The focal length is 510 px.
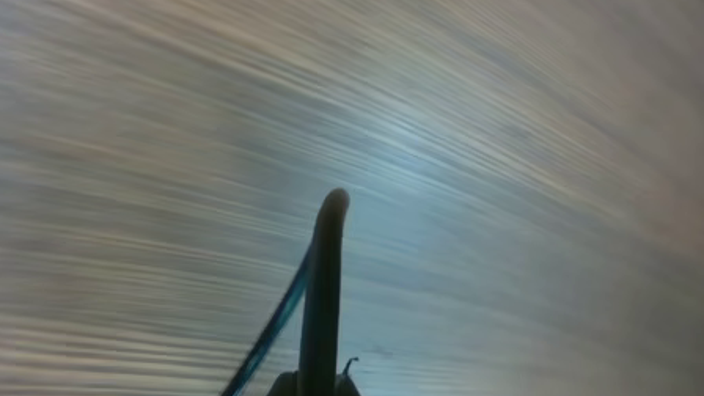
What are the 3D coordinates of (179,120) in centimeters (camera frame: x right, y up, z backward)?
(-6.9, 3.1, -20.1)

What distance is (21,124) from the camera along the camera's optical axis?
17.3cm

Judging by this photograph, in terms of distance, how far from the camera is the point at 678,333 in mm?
515

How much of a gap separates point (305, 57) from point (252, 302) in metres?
0.119

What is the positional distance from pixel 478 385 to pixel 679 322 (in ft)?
0.862

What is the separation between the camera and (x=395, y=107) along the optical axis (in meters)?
0.252

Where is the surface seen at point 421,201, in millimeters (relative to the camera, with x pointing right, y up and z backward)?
(37, -2, -282)

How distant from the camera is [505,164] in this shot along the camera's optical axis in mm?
305

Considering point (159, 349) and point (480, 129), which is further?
point (480, 129)

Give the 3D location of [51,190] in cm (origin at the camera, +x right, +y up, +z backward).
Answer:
(-11.4, 0.3, -18.5)

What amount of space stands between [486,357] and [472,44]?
21.9 cm

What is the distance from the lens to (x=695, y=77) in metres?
0.372

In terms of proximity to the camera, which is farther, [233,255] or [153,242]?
[233,255]

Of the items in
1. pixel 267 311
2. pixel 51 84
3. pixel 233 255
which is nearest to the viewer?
pixel 51 84

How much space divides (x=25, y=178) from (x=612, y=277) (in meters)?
0.406

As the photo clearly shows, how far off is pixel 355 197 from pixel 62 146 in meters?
0.134

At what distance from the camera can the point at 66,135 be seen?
0.182 m

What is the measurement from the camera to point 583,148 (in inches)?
13.27

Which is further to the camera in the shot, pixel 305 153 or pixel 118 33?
pixel 305 153

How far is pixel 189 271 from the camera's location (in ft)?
0.739

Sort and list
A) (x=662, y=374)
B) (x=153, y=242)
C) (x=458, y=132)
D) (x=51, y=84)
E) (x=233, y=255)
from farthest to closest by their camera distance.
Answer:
(x=662, y=374)
(x=458, y=132)
(x=233, y=255)
(x=153, y=242)
(x=51, y=84)

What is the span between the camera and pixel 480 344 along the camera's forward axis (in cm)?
35.6

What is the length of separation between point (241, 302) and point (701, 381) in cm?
59.4
